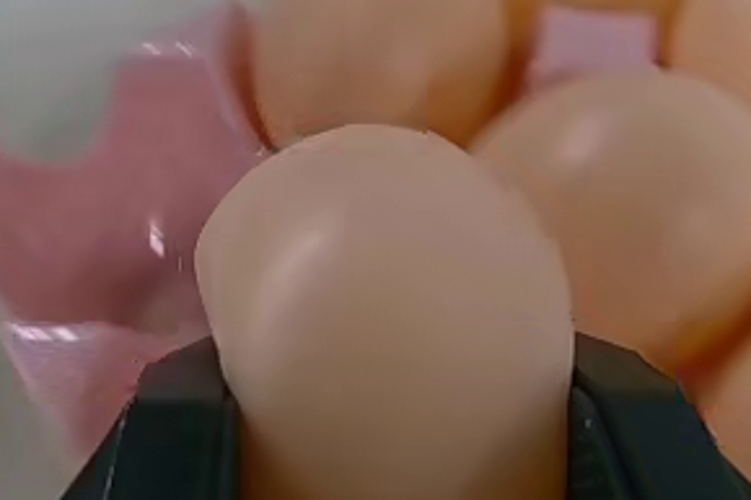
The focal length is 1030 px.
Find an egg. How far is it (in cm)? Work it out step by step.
Position in the image: (381, 286)
Edges: (241, 414), (571, 362)
Apparent size = sqrt((571 - 241)**2 + (414 - 362)**2) = 334 px
True size ~ 2.5 cm
Depth = focal length * true size / apparent size = 1030 * 2.5 / 334 = 7.7 cm
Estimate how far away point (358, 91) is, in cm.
13.9
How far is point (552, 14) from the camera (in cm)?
14.8
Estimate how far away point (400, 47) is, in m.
0.138
